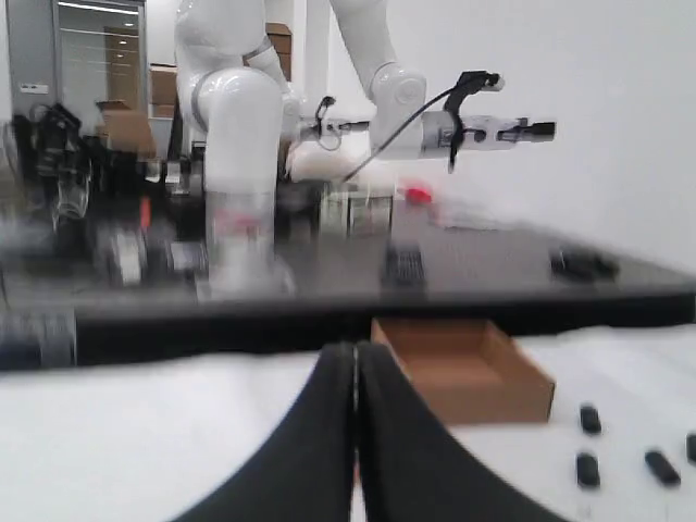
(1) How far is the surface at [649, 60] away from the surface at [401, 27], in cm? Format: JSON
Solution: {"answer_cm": 122.0}
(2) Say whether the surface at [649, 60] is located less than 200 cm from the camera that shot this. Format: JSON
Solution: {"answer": true}
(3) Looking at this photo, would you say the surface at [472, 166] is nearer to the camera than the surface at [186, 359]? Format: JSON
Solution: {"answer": false}
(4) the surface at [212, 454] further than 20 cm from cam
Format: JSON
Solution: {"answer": true}
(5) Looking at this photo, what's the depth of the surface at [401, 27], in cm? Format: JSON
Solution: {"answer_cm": 211.1}
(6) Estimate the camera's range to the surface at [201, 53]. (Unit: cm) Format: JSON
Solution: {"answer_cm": 69.7}
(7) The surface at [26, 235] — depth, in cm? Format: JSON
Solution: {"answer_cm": 96.2}
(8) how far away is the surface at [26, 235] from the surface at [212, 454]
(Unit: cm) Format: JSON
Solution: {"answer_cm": 68.3}
